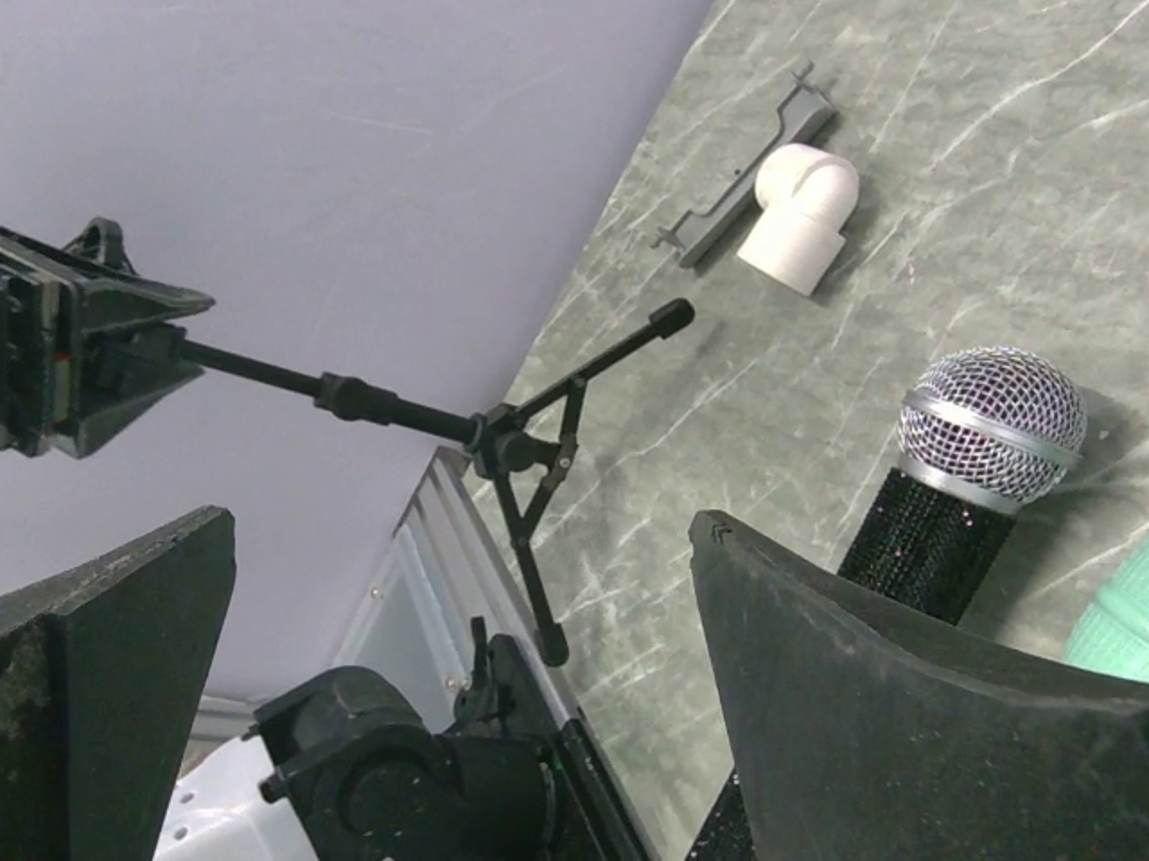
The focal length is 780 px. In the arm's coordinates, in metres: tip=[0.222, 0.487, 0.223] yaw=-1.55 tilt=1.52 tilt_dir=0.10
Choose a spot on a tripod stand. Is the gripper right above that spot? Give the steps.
Tripod stand: pixel (489, 431)
Going straight down, the gripper lands at: (1039, 689)
Offset right in the picture ≈ -0.176 m
Offset up in the picture ≈ 0.165 m
Picture right, in the arm's axes = (cos(yaw), sin(yaw)) = (cos(-1.55), sin(-1.55)) = (0.021, -1.000)
Picture up, in the arm's axes = (-sin(yaw), cos(yaw)) = (1.000, 0.021)
Move = offset right * picture right + offset up * picture up = -0.176 * (0.021, -1.000) + 0.165 * (1.000, 0.021) = (0.161, 0.179) m
Target = tip + move = (0.222, 0.487) + (0.161, 0.179) = (0.383, 0.666) m
Distance to move = sqrt(0.161^2 + 0.179^2) = 0.241 m
Lined up (within 0.02 m)? 0.241 >= 0.02, so no
